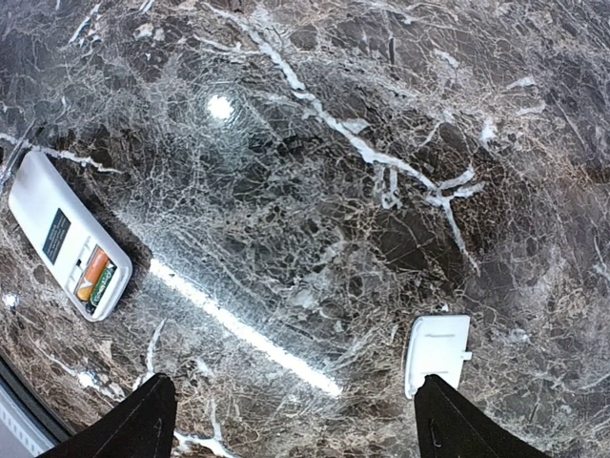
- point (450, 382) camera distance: 16.2 centimetres.
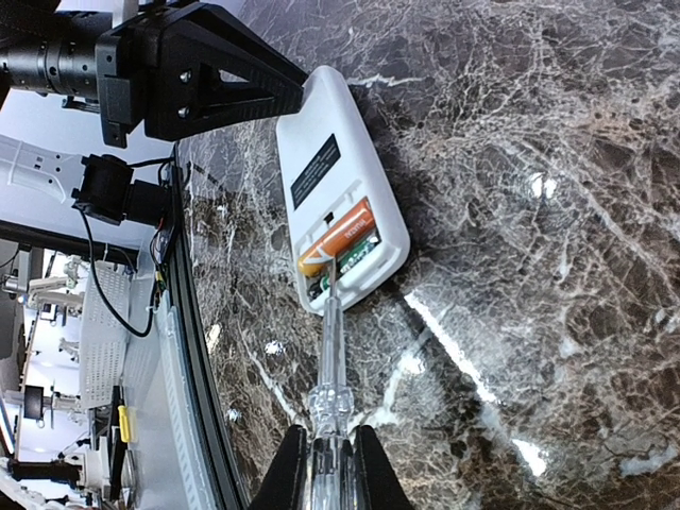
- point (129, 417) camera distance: 58.6 centimetres.
